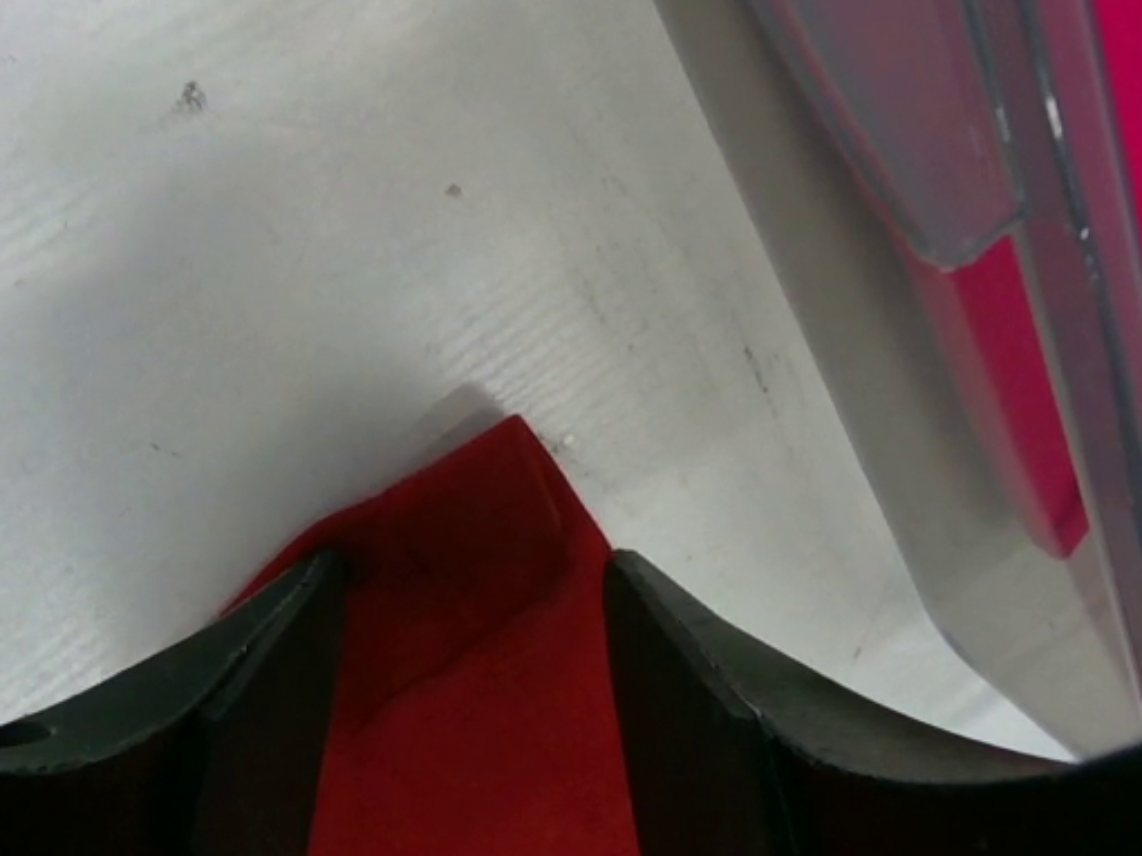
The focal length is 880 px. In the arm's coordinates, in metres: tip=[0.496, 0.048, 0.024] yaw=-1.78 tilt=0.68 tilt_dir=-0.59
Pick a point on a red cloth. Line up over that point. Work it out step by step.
Red cloth: pixel (471, 850)
Going straight down, the gripper lands at: (459, 560)
Error right in the picture ≈ 0.002 m
Error up in the picture ≈ -0.063 m
Picture right, in the arm's axes = (cos(yaw), sin(yaw)) = (cos(-1.78), sin(-1.78)) = (-0.208, -0.978)
Picture up, in the arm's axes = (-sin(yaw), cos(yaw)) = (0.978, -0.208)
Move = error right × picture right + error up × picture up = 0.002 × (-0.208, -0.978) + (-0.063) × (0.978, -0.208) = (-0.062, 0.011) m
Target = tip + move = (0.496, 0.048) + (-0.062, 0.011) = (0.434, 0.059) m
Distance to move = √((-0.062)² + 0.011²) = 0.063 m
Lined up before moving (within 0.02 m)? 0.063 ≥ 0.02, so no
